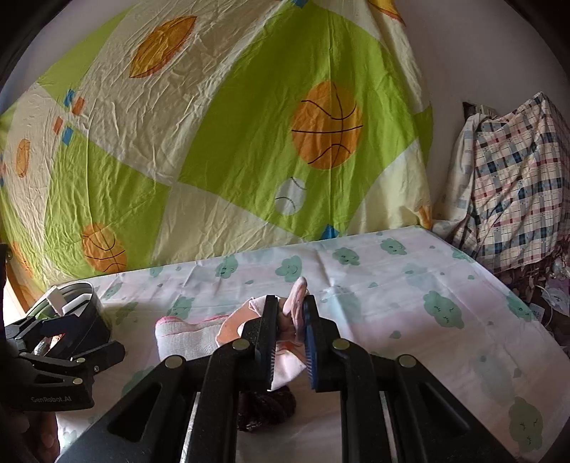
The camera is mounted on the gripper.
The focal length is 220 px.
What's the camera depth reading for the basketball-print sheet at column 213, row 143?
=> roughly 33.8 cm
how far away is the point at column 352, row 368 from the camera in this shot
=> roughly 6.3 cm
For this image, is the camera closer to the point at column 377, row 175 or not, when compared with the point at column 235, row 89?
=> no
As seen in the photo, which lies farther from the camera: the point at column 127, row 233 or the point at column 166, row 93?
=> the point at column 127, row 233
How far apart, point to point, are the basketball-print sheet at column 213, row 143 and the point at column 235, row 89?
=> roughly 10.5 cm
